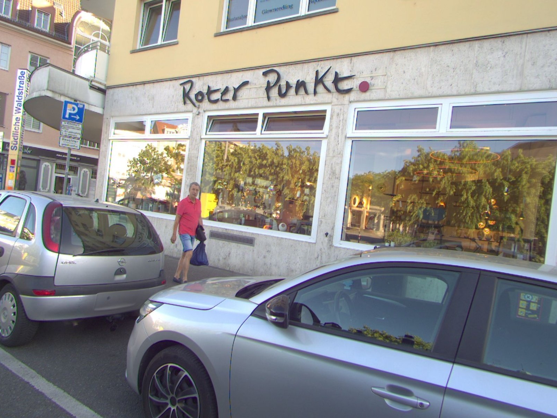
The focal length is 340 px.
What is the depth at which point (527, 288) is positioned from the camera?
1.57m

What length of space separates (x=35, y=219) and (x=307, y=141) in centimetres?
482

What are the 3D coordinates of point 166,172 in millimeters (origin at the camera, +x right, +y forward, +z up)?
(-4996, 15251, 1558)

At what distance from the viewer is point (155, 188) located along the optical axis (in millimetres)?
9601

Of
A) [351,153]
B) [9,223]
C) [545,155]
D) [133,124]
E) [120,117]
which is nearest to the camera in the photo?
[9,223]

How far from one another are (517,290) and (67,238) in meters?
3.47

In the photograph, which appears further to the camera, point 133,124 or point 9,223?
point 133,124

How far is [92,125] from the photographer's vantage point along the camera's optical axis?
12.0m

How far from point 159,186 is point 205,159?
6.93 ft

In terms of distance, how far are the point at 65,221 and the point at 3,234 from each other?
0.72 metres

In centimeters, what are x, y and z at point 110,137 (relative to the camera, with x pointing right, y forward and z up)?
(-492, 1004, 201)

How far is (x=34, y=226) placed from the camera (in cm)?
323

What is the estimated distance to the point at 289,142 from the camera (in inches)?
287

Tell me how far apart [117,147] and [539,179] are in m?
11.0

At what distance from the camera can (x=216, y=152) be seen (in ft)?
28.4

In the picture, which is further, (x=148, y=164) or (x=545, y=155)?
(x=148, y=164)

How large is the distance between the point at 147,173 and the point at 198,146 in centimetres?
394

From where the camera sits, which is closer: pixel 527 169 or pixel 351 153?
pixel 351 153

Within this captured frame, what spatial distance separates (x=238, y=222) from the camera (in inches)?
307

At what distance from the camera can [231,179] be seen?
20.0 metres

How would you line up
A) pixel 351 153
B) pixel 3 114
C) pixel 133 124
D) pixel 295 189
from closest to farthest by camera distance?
pixel 351 153
pixel 133 124
pixel 295 189
pixel 3 114

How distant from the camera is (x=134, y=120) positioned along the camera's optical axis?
9.54 metres

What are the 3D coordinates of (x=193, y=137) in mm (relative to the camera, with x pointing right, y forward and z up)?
(-2057, 8311, 1666)
